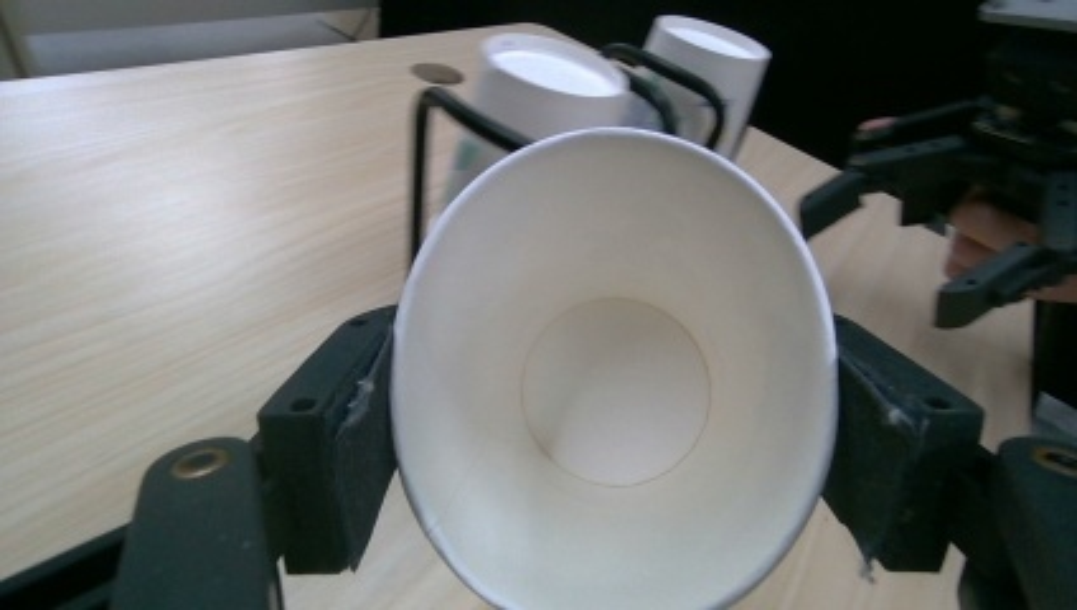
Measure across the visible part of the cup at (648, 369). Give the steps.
Actual size ≈ 6.6 cm
Opposite edges: (394, 369), (834, 369)
Size in the image = 834 − 394 = 440 px
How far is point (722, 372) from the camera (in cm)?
10.8
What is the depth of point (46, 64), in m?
0.990
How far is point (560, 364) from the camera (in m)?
0.121
